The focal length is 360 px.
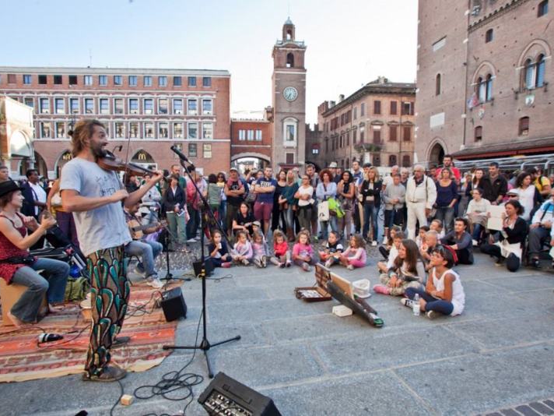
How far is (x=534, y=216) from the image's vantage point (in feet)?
22.6

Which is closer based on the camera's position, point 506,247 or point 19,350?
point 19,350

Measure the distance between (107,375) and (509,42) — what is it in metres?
26.8

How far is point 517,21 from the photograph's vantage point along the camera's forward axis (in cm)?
2125

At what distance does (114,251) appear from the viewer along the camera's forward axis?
9.45 feet

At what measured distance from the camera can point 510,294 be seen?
17.1 feet

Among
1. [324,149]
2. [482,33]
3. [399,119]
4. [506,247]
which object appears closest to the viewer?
[506,247]

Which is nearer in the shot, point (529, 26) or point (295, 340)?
point (295, 340)

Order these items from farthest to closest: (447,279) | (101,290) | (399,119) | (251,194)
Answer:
(399,119) → (251,194) → (447,279) → (101,290)

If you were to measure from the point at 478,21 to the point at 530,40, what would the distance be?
471 cm

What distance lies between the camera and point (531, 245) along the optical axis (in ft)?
21.8

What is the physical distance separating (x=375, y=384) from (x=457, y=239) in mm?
4898

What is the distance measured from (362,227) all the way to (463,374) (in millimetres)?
6246

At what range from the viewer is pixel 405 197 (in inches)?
339

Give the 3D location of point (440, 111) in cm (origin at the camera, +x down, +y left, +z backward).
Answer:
(-741, -1245, -2766)

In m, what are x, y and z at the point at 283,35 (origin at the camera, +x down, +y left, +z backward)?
(-22.52, -0.85, -47.07)

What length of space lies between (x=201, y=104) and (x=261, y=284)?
44996 mm

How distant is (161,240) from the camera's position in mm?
7966

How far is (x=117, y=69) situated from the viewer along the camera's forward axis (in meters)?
45.7

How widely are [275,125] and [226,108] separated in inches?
271

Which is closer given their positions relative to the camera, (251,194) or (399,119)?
(251,194)

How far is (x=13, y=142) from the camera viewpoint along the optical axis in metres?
26.2

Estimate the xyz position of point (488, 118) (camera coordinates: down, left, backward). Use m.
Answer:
(-5.75, -13.62, -23.37)
